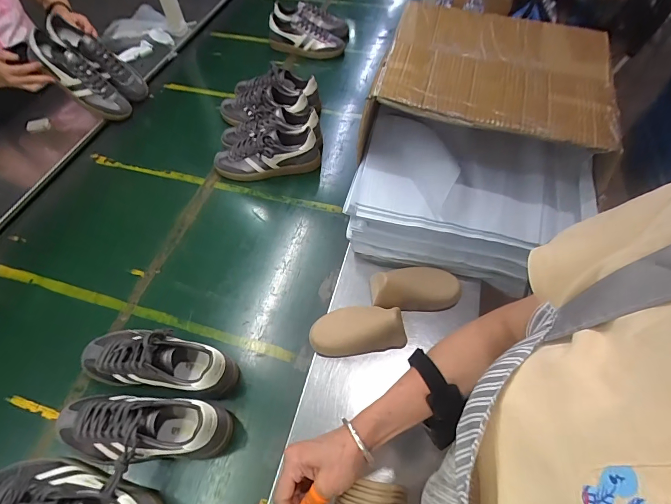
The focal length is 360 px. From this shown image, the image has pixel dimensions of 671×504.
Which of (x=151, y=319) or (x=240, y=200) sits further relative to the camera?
(x=240, y=200)

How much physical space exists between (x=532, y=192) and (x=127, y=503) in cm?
77.8

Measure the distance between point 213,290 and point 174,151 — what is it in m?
0.664

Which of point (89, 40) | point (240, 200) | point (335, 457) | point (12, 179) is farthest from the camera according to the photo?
point (12, 179)

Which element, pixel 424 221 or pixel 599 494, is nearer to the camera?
pixel 599 494

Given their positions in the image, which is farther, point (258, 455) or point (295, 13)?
point (295, 13)

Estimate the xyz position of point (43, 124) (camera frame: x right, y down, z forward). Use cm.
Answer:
(-83.0, -36.1, 103.1)

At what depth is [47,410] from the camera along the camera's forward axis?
2.015 feet

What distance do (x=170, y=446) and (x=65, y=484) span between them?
145 mm

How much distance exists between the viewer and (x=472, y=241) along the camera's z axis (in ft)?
2.057

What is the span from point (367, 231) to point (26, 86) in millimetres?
1059

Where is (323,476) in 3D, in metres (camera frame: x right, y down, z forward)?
(-0.012, 0.227, 0.368)

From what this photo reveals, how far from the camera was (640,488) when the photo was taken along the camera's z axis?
0.144m

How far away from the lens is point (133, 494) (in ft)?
1.644

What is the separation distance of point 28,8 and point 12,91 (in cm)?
39.9

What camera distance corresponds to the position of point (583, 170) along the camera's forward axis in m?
0.645

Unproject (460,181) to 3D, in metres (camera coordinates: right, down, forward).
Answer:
(0.229, -0.128, 0.664)

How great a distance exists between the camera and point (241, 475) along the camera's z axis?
54.8 cm

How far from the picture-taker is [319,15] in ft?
4.643

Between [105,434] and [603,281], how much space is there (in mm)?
618

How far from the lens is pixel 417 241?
25.92 inches

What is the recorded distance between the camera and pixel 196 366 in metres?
0.617

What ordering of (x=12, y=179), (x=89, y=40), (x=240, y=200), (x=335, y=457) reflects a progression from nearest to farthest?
(x=335, y=457) → (x=240, y=200) → (x=89, y=40) → (x=12, y=179)
